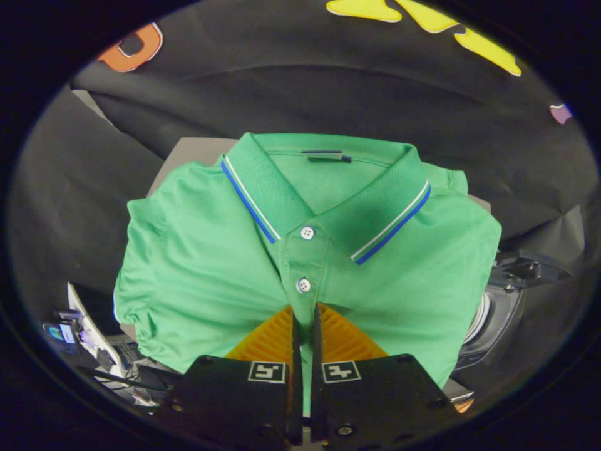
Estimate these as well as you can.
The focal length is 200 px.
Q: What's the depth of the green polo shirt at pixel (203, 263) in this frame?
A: 14.8 centimeters
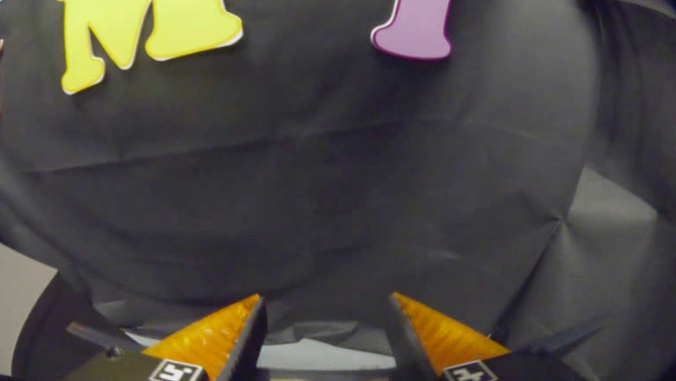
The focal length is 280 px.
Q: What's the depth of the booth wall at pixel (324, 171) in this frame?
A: 44.7 centimeters
